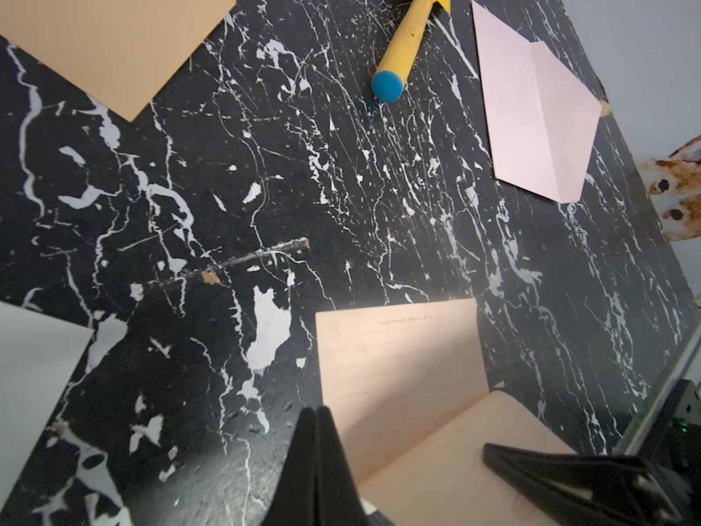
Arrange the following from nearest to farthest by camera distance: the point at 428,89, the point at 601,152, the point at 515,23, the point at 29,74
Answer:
the point at 29,74, the point at 428,89, the point at 515,23, the point at 601,152

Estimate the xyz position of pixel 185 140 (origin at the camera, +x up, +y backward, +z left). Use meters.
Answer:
(0.064, -0.152, 0.092)

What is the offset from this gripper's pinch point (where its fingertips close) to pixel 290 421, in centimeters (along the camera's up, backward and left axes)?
(-2.9, -5.8, 2.1)

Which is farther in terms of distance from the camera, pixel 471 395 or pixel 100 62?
pixel 471 395

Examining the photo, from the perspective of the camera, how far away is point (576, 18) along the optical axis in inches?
21.13

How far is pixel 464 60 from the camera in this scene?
0.317 m

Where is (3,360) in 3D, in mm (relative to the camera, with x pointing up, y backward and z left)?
(-36, -99, 134)

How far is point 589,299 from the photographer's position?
0.343 metres

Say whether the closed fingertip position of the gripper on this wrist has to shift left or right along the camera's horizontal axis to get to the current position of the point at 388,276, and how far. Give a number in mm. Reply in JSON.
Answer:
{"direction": "right", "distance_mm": 36}

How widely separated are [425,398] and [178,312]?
0.525 ft

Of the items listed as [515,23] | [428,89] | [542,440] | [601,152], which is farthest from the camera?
[601,152]

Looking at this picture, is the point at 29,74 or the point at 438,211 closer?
the point at 29,74

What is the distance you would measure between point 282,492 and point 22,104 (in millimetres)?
184

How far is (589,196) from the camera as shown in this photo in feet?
1.320

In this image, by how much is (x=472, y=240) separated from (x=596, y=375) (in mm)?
190

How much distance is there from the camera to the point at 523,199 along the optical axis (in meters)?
0.320

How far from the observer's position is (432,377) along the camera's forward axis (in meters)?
0.210

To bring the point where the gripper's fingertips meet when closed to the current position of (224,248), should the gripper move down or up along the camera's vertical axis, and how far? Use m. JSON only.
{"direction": "up", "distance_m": 0.056}

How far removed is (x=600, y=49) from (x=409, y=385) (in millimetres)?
640

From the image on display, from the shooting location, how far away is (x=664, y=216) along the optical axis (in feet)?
1.725

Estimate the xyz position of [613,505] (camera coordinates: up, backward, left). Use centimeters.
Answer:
(-11.1, -16.3, -12.7)

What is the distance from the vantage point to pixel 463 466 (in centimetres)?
18.0

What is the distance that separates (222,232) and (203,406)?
0.081m

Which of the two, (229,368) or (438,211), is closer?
(229,368)

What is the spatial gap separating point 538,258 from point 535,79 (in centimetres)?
22.8

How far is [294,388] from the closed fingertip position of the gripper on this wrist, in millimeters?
67

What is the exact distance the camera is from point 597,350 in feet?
1.080
